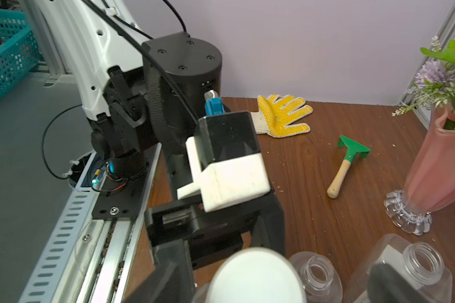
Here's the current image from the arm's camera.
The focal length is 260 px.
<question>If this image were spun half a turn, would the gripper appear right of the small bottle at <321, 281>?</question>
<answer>Yes</answer>
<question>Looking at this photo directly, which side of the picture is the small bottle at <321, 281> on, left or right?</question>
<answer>Right</answer>
